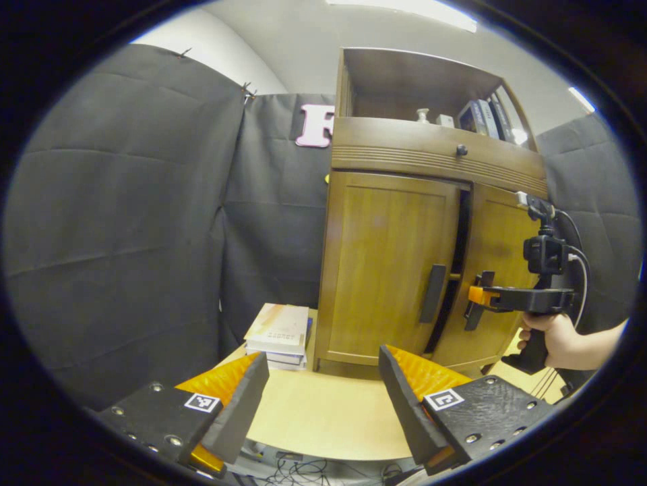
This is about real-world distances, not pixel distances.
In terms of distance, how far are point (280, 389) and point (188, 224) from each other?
82.8 centimetres

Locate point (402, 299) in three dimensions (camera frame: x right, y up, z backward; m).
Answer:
(0.189, -0.151, -0.471)

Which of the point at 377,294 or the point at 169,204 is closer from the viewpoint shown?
the point at 377,294

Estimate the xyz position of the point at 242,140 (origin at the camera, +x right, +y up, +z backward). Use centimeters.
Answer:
(-46.2, 67.4, -104.5)

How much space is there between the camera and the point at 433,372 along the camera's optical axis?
0.096 metres

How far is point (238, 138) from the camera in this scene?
3.443ft

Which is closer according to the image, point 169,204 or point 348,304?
point 348,304

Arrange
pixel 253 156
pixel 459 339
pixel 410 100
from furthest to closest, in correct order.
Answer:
pixel 253 156
pixel 410 100
pixel 459 339

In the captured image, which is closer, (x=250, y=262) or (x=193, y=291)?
(x=193, y=291)

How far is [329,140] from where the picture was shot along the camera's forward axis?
3.487ft

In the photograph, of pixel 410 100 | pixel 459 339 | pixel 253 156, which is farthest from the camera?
pixel 253 156

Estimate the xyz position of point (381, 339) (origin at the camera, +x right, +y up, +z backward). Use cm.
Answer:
(15.0, -28.2, -49.0)

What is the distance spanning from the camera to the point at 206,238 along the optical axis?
36.55 inches

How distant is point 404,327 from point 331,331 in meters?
0.189

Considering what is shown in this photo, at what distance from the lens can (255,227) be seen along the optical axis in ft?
3.555

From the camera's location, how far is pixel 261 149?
1063 millimetres

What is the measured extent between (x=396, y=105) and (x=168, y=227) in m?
1.159

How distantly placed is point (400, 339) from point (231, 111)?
146.3 cm

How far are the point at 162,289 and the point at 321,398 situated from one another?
30.19 inches

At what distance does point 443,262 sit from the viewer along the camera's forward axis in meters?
0.441

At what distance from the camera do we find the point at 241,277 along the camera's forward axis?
3.564 feet

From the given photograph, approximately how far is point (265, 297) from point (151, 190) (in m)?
0.848

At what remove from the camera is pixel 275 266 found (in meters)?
1.107
